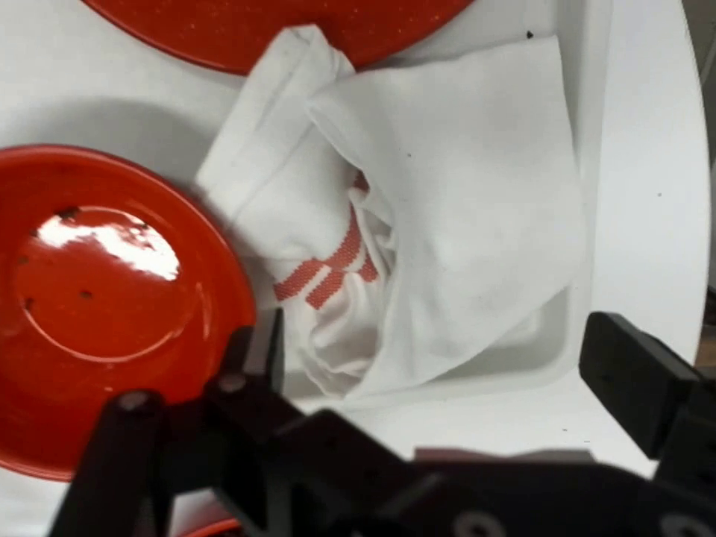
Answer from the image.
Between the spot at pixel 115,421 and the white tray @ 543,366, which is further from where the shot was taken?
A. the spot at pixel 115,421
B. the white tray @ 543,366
B
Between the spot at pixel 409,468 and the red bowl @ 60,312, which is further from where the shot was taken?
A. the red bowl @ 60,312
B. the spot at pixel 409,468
A
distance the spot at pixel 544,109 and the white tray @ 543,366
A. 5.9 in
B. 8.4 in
A
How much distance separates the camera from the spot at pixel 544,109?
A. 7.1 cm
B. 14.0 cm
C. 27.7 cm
C
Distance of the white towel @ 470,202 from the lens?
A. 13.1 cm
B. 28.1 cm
B
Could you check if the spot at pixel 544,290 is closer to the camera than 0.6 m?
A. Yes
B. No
A
